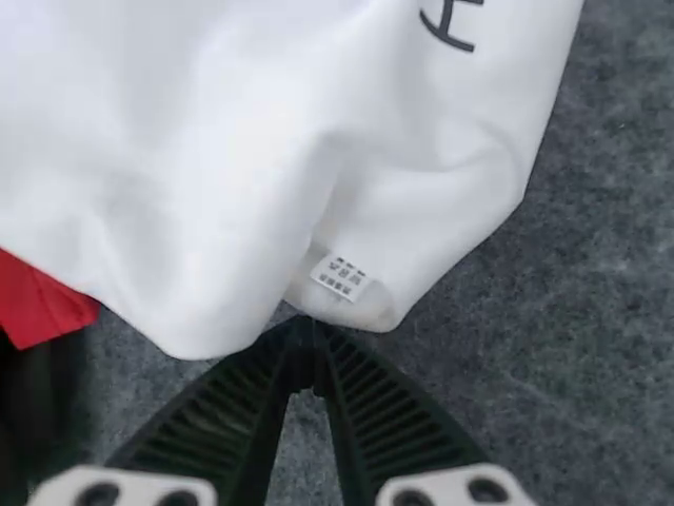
From the lens, pixel (316, 405) is about 13.6 centimetres away.
From the lens, pixel (92, 116) is about 9.3 centimetres away.
From the lens, pixel (99, 425) is about 14.6 centimetres away.
From the lens, pixel (305, 200) is about 9.4 centimetres away.
